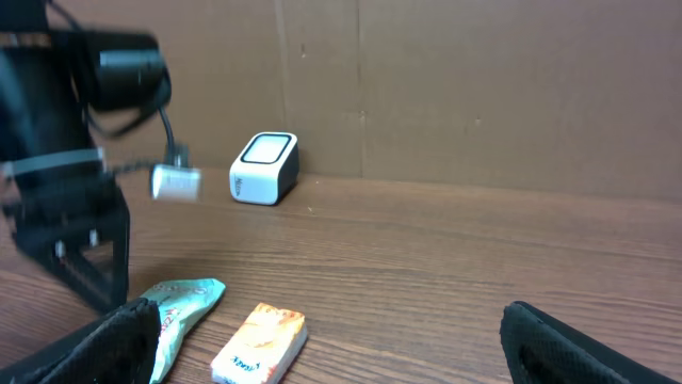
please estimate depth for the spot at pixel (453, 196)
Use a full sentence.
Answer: In this image, the depth of the spot at pixel (453, 196) is roughly 56.1 cm.
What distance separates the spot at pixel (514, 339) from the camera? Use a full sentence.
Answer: Looking through the camera, the spot at pixel (514, 339) is about 8.9 cm away.
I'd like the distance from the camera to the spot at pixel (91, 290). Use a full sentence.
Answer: The spot at pixel (91, 290) has a depth from the camera of 25.1 cm.
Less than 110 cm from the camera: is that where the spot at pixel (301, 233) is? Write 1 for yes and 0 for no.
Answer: 1
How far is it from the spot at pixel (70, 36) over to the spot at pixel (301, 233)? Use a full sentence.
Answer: Measured point to point, the spot at pixel (70, 36) and the spot at pixel (301, 233) are 32.4 cm apart.
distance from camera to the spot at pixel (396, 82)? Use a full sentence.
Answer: Seen from the camera, the spot at pixel (396, 82) lies at a depth of 56.5 cm.
